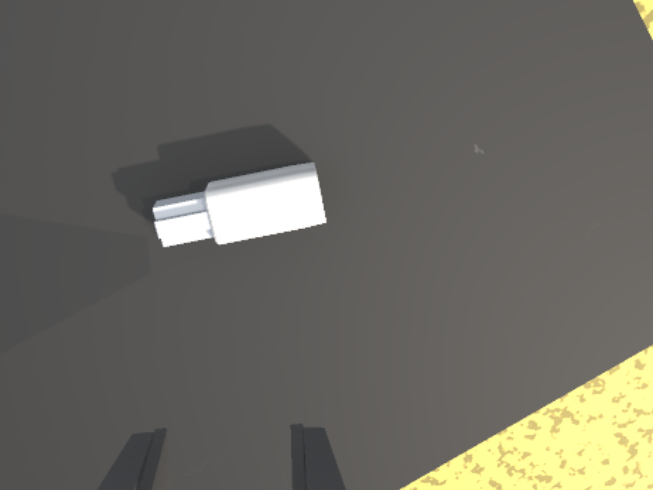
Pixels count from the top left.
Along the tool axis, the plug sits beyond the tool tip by 79 millimeters.
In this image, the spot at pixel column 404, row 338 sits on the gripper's right.
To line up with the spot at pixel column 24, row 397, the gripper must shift left.
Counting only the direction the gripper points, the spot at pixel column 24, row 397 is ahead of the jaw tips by 91 millimeters.
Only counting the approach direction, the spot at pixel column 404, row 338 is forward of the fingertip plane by 93 millimeters.
